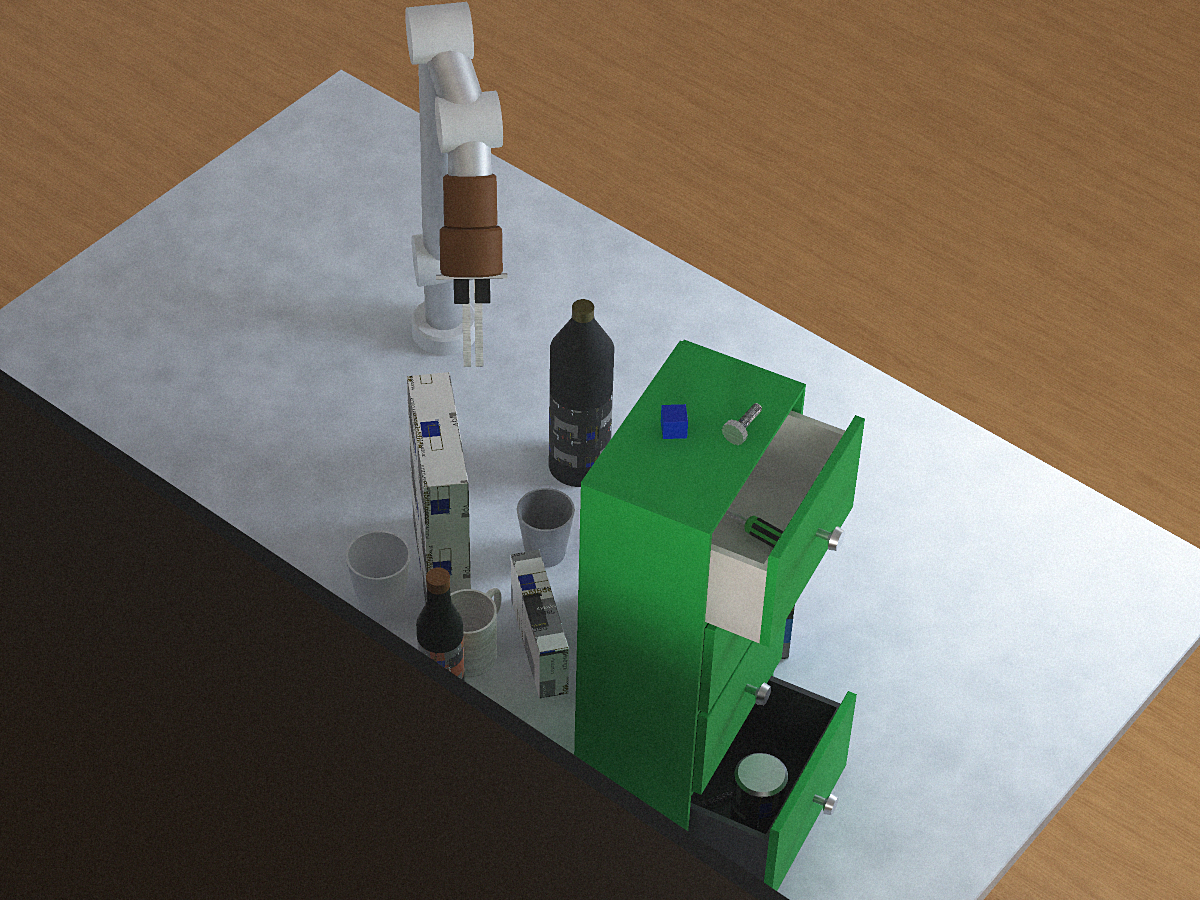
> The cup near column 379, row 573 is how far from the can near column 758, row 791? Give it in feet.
2.2 feet
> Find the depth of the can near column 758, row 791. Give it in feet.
10.6 feet
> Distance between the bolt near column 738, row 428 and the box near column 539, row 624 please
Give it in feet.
2.1 feet
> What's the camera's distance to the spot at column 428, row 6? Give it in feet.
11.4 feet
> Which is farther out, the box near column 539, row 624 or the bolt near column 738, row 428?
the box
